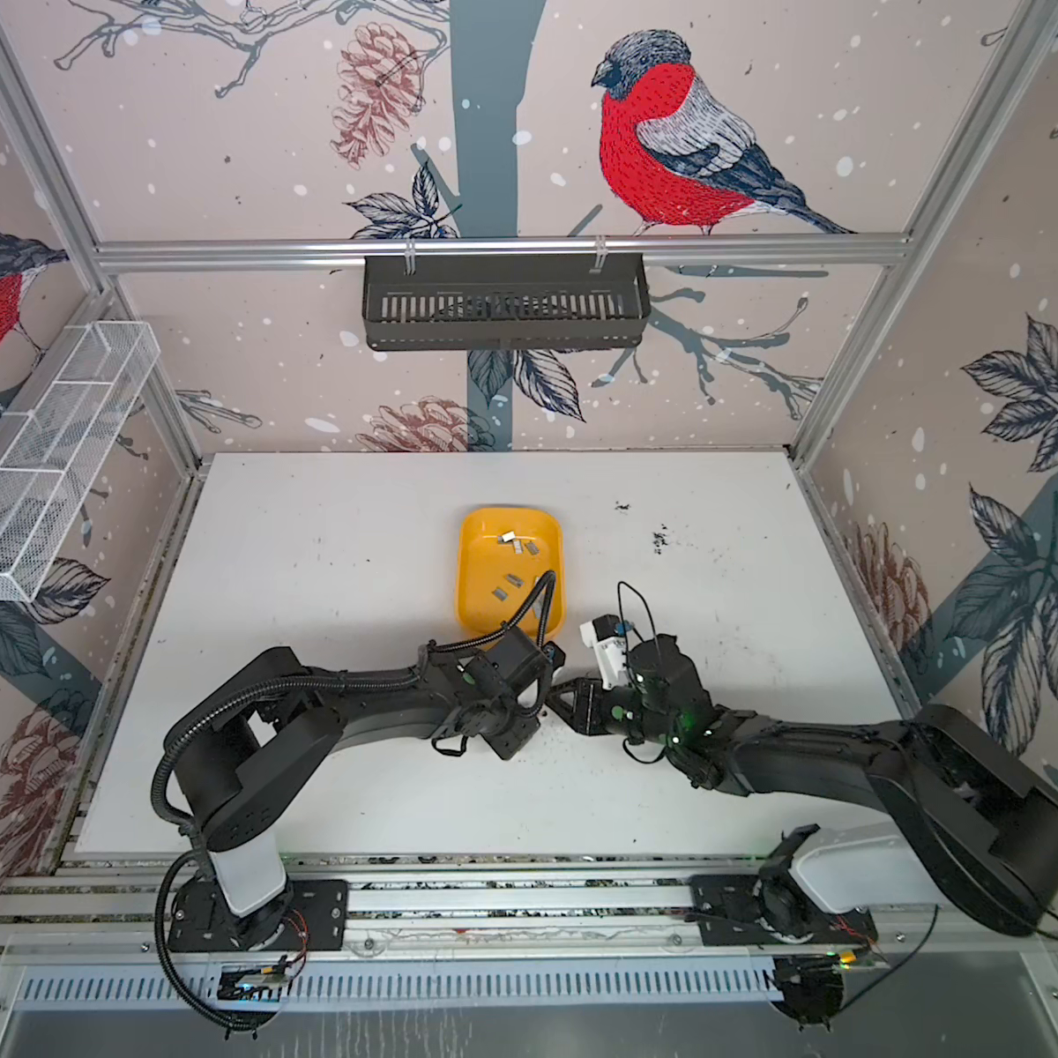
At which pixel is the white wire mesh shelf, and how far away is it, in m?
(45, 454), 0.806 m
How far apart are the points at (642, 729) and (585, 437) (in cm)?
64.1
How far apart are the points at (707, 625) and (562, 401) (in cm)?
47.5
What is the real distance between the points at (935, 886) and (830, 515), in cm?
84.1
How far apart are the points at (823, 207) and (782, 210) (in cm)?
5.5
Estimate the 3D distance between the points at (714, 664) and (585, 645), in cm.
26.0
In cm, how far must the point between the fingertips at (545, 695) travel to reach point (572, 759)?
9.4
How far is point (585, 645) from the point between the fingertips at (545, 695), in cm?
9.8
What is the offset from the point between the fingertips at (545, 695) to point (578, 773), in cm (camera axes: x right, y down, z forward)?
4.4, 10.2, -1.0
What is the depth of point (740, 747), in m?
0.624
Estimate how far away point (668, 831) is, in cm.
81.0
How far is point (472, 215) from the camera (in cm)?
94.5
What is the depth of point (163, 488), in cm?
120.6
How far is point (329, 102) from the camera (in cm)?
82.6
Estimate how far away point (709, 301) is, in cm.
103.7
